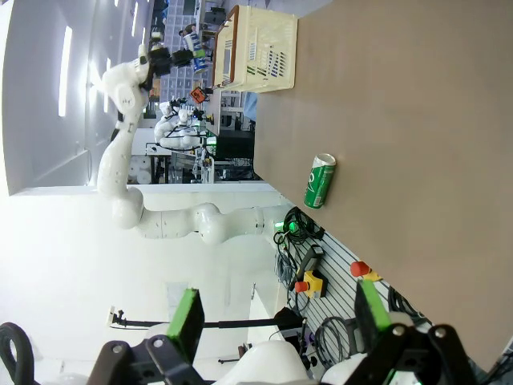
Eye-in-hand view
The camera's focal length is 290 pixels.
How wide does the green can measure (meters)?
0.05
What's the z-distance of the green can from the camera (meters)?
0.66
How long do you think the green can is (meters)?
0.14
